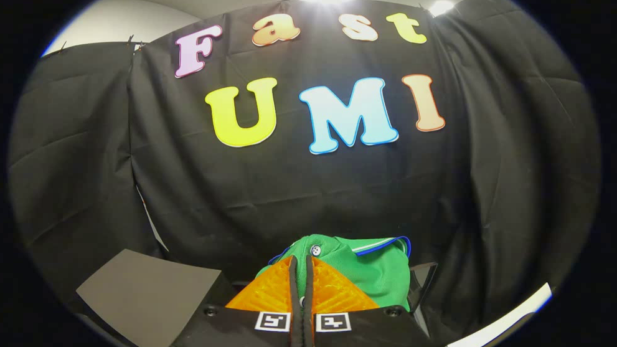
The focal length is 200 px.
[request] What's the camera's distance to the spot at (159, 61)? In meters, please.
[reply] 0.685 meters.
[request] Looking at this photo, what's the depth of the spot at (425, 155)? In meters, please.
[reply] 0.788 meters.
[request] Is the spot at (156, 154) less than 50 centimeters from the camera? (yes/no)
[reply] No.
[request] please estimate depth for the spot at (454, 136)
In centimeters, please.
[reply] 75.6 centimeters.
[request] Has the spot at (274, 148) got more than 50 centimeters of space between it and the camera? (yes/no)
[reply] Yes.
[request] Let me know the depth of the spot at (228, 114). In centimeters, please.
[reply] 80.0 centimeters.
